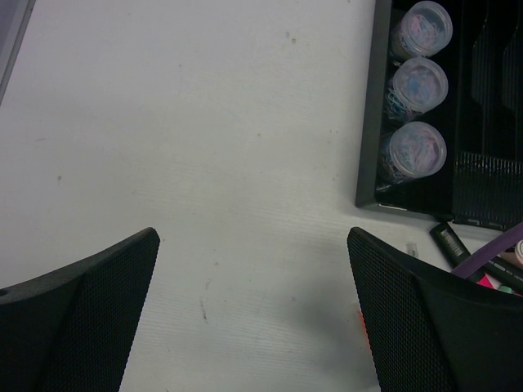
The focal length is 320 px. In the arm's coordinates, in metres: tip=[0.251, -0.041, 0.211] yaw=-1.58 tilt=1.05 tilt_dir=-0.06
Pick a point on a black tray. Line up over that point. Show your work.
Black tray: pixel (476, 191)
Going straight down, the gripper lands at: (238, 259)
Offset right in the picture: about 0.264 m
Offset up in the picture: about 0.076 m
Picture right, in the arm's axes = (cos(yaw), sin(yaw)) = (cos(-1.58), sin(-1.58)) = (-0.009, -1.000)
Picture up, in the arm's axes = (-sin(yaw), cos(yaw)) = (1.000, -0.009)
Move = offset right * picture right + offset up * picture up = 0.264 * (-0.009, -1.000) + 0.076 * (1.000, -0.009) = (0.074, -0.265) m
New position = tip + move = (0.251, -0.041) + (0.074, -0.265) = (0.325, -0.306) m
Distance to move = sqrt(0.074^2 + (-0.265)^2) = 0.275 m
Lined up before the move (within 0.02 m)? 0.275 >= 0.02, so no
